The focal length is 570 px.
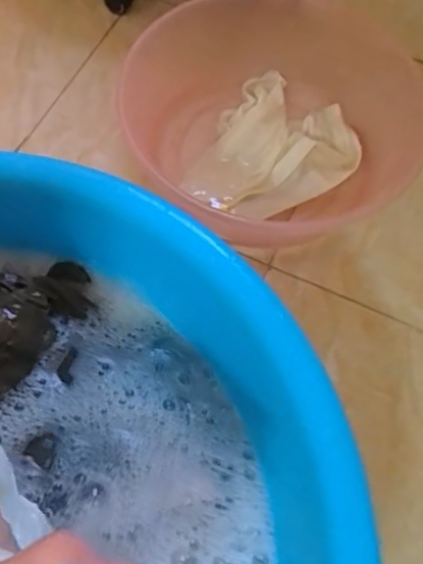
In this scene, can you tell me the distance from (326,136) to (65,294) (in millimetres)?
332

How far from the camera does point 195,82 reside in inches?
23.46

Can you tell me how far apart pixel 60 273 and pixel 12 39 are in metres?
0.393

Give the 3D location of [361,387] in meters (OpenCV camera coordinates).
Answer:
(0.131, 0.092, 0.523)

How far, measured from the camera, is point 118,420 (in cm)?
41.6

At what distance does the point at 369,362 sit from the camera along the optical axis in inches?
21.10

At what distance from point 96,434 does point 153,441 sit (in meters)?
0.041

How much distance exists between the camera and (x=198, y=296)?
40.1 centimetres

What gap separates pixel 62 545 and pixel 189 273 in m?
0.195

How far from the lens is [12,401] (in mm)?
413

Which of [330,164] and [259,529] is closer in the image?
[259,529]

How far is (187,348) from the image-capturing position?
1.448 ft

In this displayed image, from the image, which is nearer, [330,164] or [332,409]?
[332,409]

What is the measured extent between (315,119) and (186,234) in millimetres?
304

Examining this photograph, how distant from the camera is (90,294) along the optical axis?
0.452m

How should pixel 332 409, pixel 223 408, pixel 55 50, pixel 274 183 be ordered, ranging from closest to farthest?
pixel 332 409, pixel 223 408, pixel 274 183, pixel 55 50

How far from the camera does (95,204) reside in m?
0.396

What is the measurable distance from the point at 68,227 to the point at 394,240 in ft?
1.103

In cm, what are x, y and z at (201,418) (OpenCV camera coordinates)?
(-0.8, 9.9, 42.5)

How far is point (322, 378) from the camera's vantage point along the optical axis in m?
0.349

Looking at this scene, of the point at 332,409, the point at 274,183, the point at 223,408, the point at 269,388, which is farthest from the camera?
the point at 274,183

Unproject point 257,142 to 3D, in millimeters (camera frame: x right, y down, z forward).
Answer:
(47, -145, 583)

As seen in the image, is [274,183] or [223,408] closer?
[223,408]
